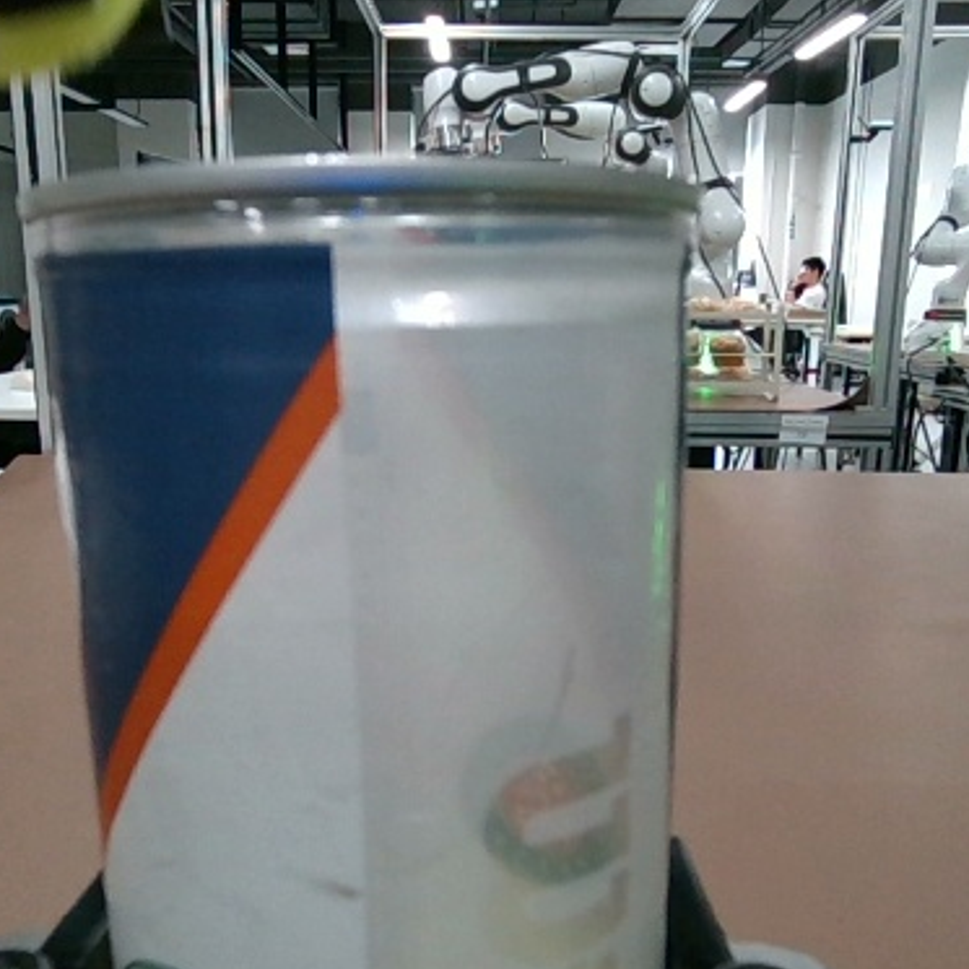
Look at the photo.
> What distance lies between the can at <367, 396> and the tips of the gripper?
The can at <367, 396> is 11 cm away.
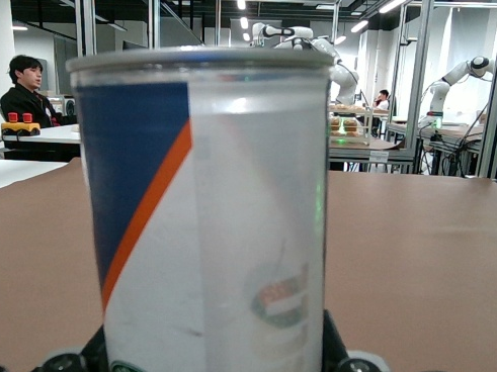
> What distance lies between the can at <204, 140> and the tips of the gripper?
The can at <204, 140> is 11 cm away.
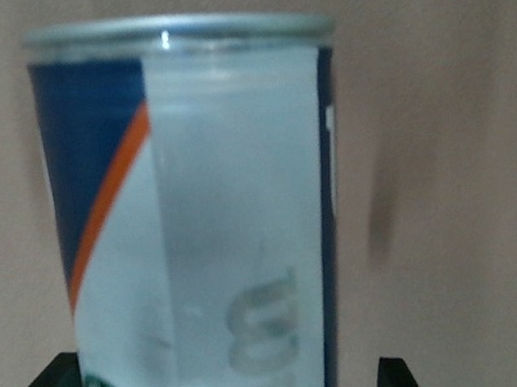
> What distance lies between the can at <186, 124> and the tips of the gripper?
The can at <186, 124> is 10 cm away.
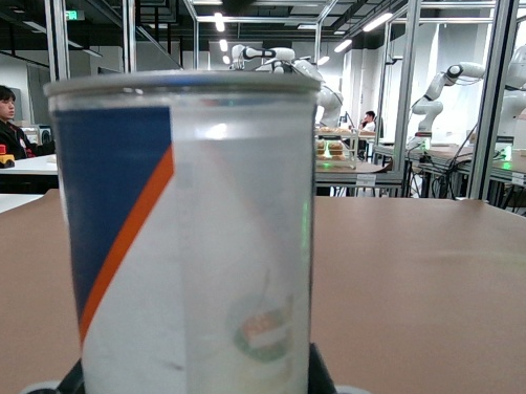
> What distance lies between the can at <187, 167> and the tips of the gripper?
The can at <187, 167> is 11 cm away.
